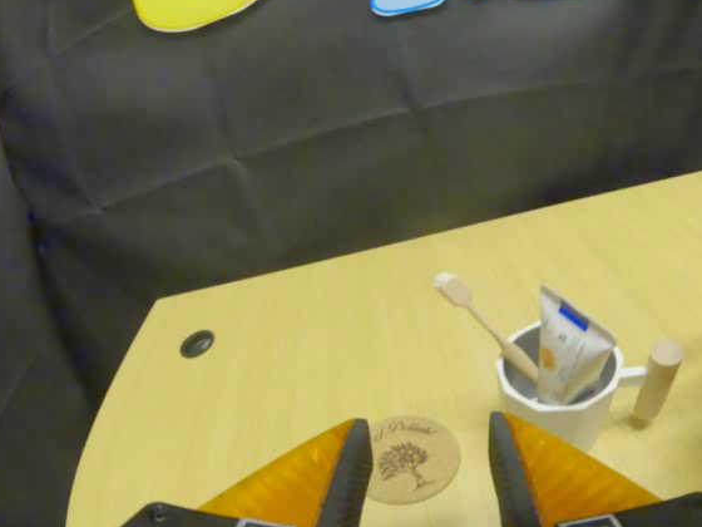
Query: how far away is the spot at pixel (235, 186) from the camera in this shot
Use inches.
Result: 26.3 in
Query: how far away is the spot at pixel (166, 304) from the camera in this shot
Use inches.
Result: 24.7 in
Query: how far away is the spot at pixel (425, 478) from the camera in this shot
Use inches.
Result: 10.3 in
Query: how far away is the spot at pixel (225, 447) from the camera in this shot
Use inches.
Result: 13.4 in
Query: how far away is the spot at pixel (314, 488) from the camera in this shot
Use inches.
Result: 3.9 in
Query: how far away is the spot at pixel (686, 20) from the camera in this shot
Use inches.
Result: 15.8 in
